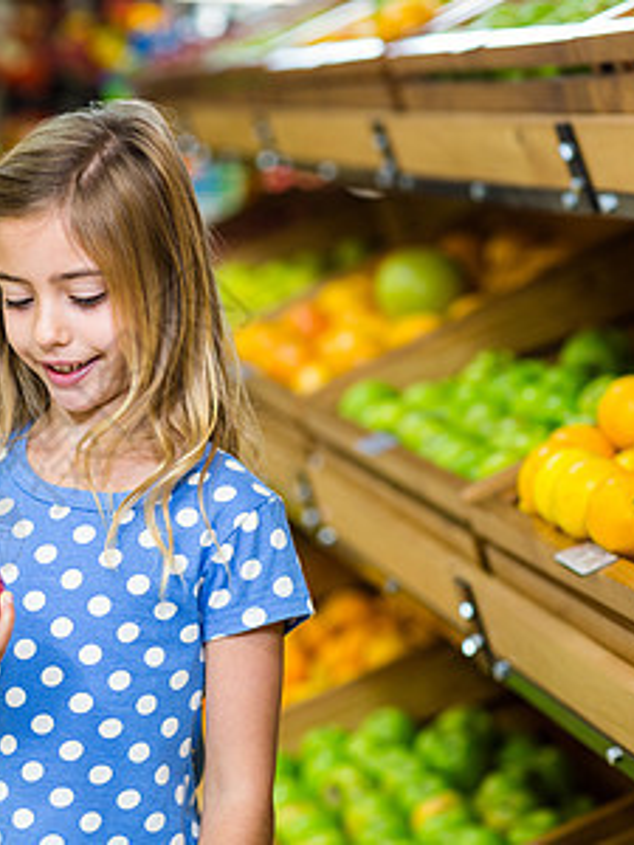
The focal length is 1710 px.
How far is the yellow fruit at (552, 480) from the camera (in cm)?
202.1
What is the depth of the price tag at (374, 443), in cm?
267.7
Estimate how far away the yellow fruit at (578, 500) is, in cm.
193.3
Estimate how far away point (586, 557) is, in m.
1.861
